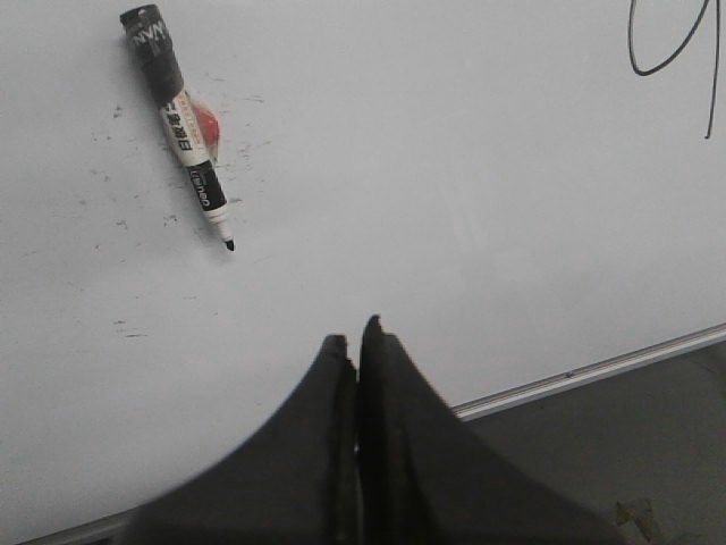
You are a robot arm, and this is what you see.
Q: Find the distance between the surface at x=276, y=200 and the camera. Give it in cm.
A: approx. 35.3 cm
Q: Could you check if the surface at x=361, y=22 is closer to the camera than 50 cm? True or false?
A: true
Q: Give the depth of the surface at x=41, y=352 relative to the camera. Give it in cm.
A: approx. 35.6 cm
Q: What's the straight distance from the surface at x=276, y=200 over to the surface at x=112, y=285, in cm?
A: approx. 11.5 cm
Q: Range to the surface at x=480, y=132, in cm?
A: approx. 36.7 cm
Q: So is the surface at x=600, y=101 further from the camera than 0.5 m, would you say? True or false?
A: false
